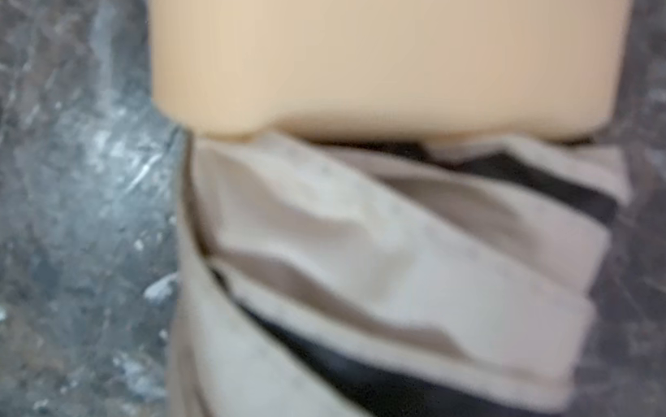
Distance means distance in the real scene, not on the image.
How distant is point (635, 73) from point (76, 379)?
110 mm

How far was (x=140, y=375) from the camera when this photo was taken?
10.7 cm

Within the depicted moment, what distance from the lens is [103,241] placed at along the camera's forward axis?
0.095 metres

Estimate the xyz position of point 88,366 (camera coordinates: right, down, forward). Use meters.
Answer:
(-0.046, 0.027, 0.106)

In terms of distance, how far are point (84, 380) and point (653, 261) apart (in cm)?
10.5

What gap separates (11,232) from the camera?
0.306ft

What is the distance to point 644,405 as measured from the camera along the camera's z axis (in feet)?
0.372

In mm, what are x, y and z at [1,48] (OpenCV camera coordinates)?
(-51, -23, 80)

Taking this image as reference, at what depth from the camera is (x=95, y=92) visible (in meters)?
0.083

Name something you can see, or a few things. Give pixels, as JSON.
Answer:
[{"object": "beige umbrella", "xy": [382, 306]}]

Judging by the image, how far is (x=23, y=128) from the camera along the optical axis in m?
0.085

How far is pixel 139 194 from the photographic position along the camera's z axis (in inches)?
3.59

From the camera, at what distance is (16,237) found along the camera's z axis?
0.308 ft
